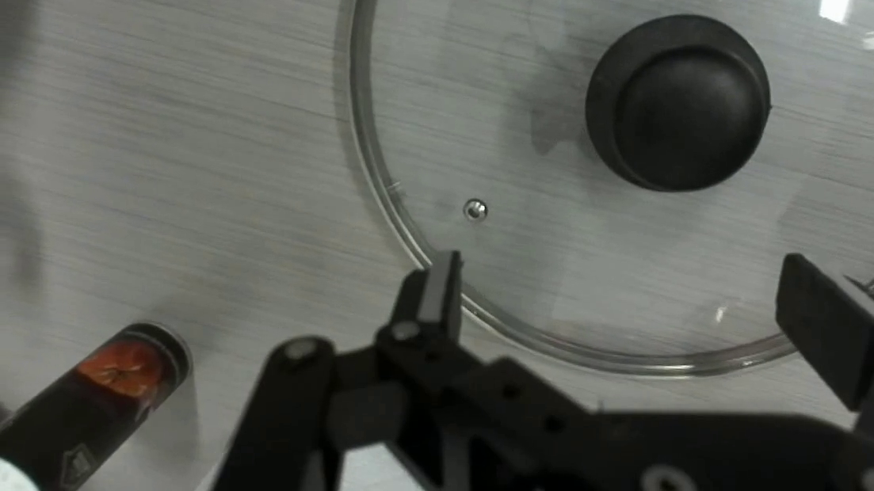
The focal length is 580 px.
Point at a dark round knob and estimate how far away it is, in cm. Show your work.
Location: (677, 104)
Edges: (585, 111), (769, 95)
Size in pixels = sqrt((769 - 585)^2 + (111 - 95)^2) = 185 px
True size ≈ 5.7 cm
Depth = focal length * true size / size in pixels = 580 * 5.7 / 185 = 17.9 cm
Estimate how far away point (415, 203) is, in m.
0.260
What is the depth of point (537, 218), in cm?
25.6
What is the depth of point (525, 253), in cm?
26.2
